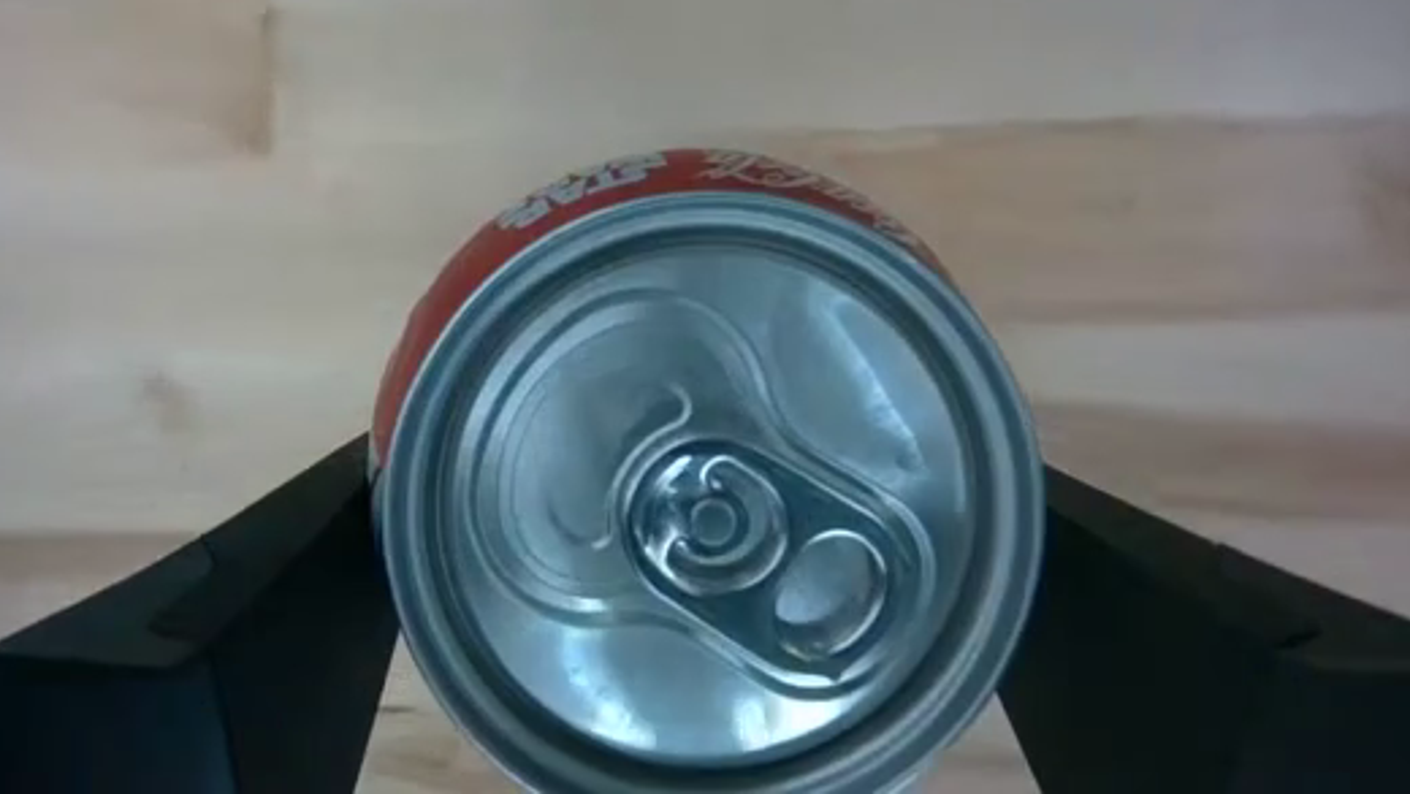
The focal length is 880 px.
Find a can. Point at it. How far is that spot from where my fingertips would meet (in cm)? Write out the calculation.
Where the fingertips would meet: at (681, 469), depth ≈ 11.0 cm
Can: at (709, 470), depth ≈ 7.7 cm
Ahead = object depth − fingertip depth = 7.7 − 11.0 = -3.3 cm
Right of the fingertips ≈ 0.0 cm
Down from the fingertips ≈ -0.6 cm
Distance = √(ahead² + right² + down²) = √((-3.3)² + 0.0² + (-0.6)²) = 3.4 cm
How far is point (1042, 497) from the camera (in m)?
0.076
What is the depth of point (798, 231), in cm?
7.7
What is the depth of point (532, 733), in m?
0.080
